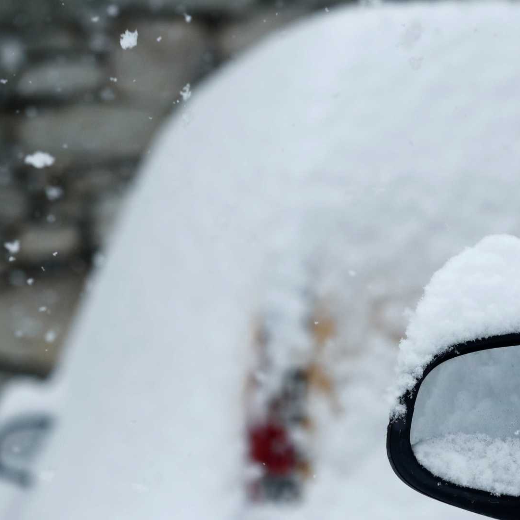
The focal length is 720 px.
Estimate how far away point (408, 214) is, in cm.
94.1
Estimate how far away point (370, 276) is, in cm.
90.4
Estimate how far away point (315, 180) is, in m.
0.938
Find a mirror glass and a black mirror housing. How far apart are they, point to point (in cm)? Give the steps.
Mirror glass: at (493, 419), depth ≈ 62.2 cm
Black mirror housing: at (457, 490), depth ≈ 63.3 cm
Offset across the image ≈ 7.1 cm
Depth offset = 63.3 - 62.2 = 1.1 cm
Distance = sqrt(offset across the image^2 + depth offset^2) = sqrt(7.1^2 + 1.1^2) = 7.2 cm
